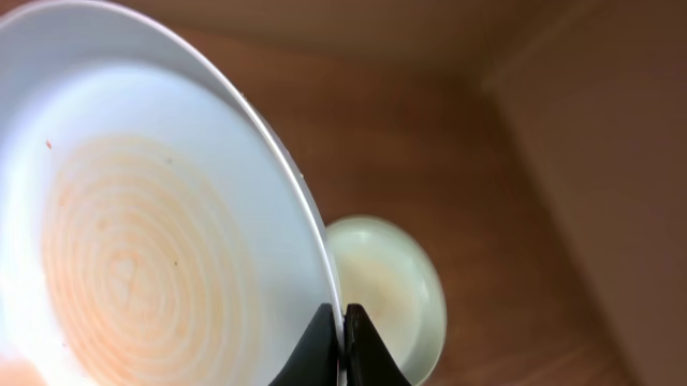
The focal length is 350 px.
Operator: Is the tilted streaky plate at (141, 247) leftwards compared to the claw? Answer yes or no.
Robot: Yes.
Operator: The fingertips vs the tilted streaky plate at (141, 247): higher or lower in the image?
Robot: Lower.
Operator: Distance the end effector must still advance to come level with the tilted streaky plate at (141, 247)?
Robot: Approximately 37 millimeters.
